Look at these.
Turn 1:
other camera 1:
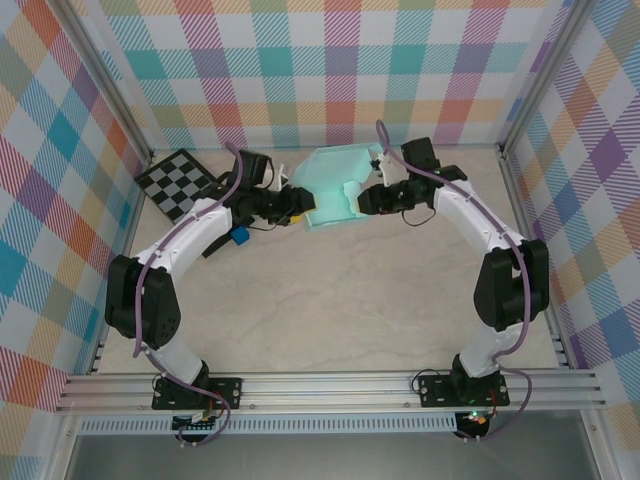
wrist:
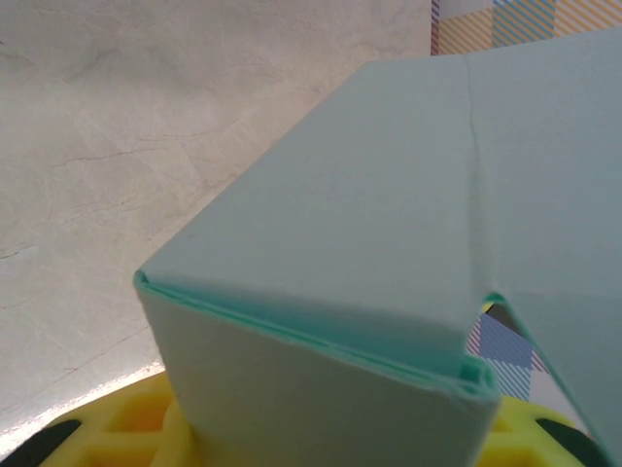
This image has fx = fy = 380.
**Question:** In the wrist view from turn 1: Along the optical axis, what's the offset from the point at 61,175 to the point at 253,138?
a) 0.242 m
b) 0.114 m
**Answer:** b) 0.114 m

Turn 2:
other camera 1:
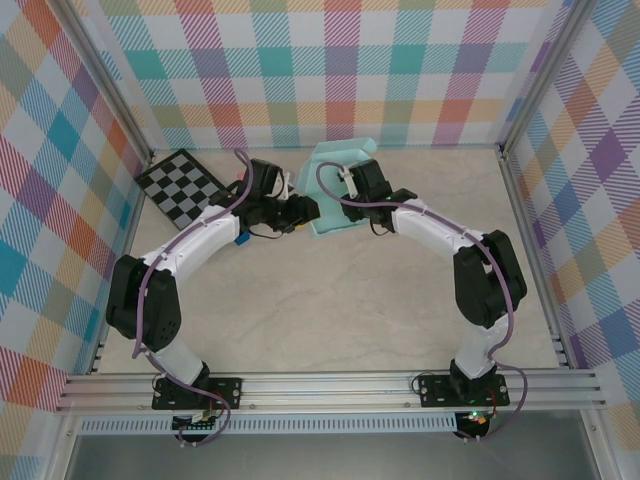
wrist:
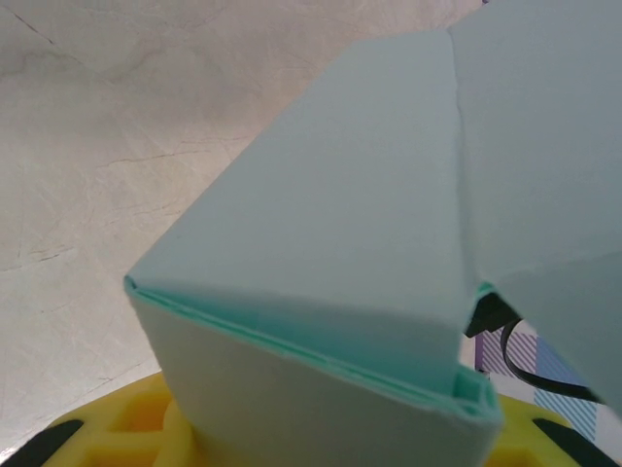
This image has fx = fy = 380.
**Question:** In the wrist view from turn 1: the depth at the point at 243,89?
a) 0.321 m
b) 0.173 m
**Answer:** a) 0.321 m

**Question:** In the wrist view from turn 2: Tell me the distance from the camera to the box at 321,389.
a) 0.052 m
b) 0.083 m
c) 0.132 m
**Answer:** a) 0.052 m

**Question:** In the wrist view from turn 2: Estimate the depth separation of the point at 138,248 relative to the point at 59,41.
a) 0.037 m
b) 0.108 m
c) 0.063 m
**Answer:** a) 0.037 m

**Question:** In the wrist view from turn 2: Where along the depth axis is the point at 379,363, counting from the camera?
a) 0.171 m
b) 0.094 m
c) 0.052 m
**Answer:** c) 0.052 m

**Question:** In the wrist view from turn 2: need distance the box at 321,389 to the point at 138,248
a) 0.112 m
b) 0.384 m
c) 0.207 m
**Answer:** c) 0.207 m

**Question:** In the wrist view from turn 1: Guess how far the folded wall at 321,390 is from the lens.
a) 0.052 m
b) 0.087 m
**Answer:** a) 0.052 m

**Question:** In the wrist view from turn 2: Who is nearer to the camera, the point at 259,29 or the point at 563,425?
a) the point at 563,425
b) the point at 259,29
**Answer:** a) the point at 563,425

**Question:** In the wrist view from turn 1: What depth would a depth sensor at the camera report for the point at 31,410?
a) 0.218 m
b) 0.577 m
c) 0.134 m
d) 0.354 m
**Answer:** a) 0.218 m

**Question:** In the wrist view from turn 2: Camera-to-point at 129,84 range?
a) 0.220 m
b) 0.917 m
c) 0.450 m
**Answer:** a) 0.220 m

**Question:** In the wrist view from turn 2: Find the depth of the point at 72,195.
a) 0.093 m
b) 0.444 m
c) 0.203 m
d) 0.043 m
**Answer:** c) 0.203 m

